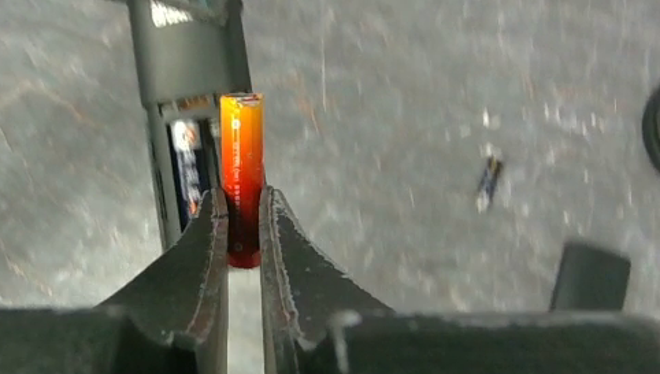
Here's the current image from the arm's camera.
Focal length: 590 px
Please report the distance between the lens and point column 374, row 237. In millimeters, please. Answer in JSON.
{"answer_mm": 422}
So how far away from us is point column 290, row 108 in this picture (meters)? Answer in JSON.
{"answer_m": 0.450}
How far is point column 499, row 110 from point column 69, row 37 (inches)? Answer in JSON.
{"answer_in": 13.9}
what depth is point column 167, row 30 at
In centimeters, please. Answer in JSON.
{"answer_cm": 19.5}
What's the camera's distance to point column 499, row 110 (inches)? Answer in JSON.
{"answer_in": 17.5}
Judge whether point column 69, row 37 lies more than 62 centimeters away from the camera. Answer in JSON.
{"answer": false}
